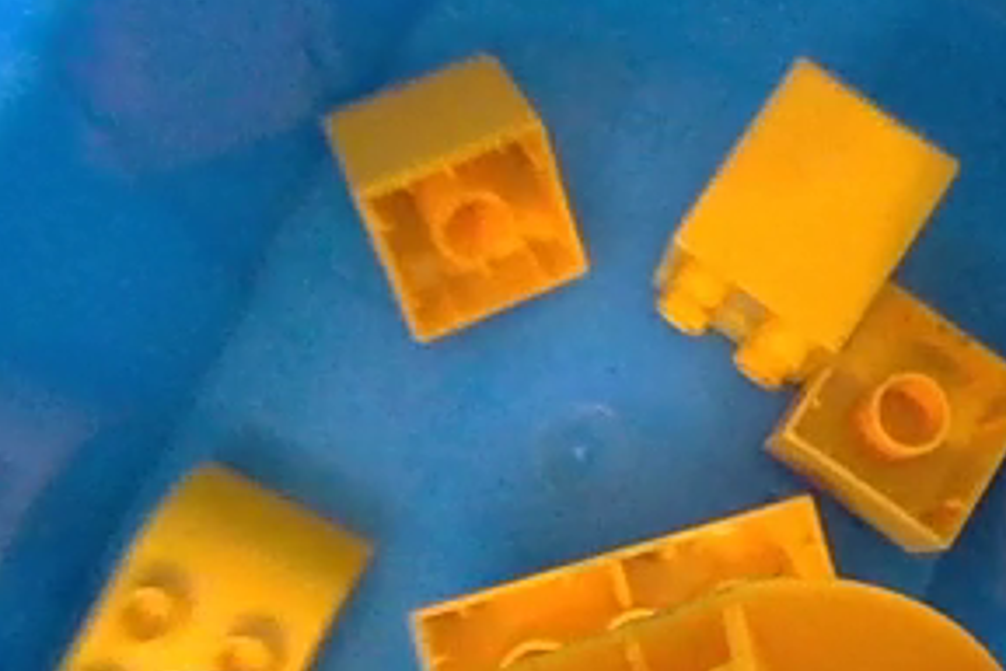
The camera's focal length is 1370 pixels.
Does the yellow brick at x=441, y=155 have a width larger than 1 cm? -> Yep.
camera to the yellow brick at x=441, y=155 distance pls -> 21.9 cm.
